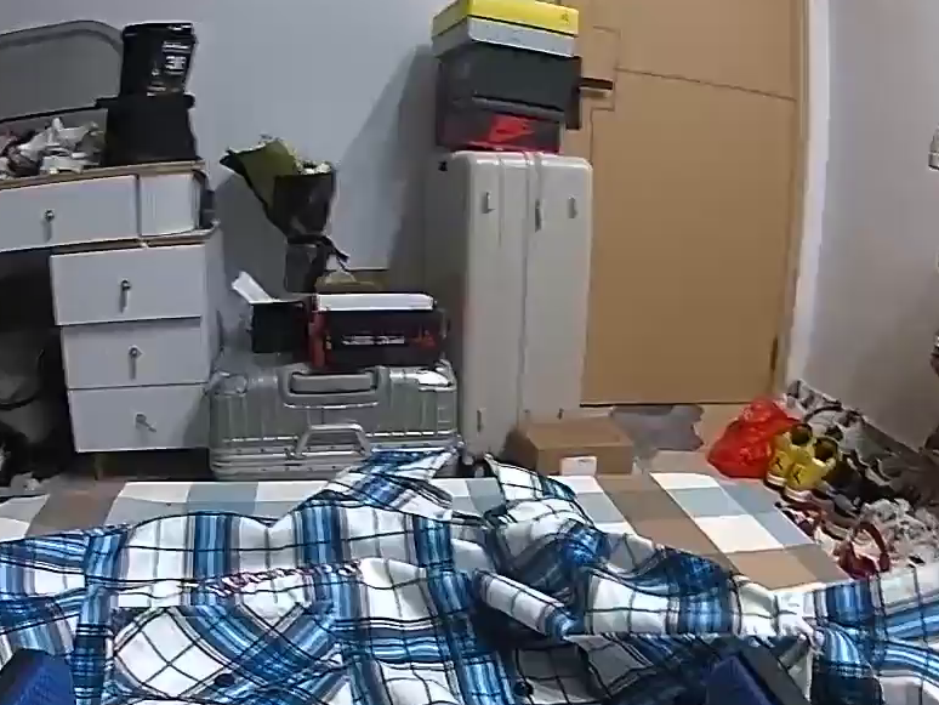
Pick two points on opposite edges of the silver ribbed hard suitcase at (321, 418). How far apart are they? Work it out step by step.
Real size ~ 45.8 cm
Edges: (209, 418), (456, 418)
Size in pixels = 456 - 209 = 247 px
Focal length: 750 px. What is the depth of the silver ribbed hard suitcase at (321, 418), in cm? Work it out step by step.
Depth = focal length * real size / size in pixels = 750 * 45.8 / 247 = 139.1 cm
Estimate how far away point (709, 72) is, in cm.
186.5
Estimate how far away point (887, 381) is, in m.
1.771
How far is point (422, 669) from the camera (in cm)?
44.6
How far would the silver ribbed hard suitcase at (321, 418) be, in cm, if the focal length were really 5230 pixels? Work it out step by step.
Depth = focal length * real size / size in pixels = 5230 * 45.8 / 247 = 969.8 cm
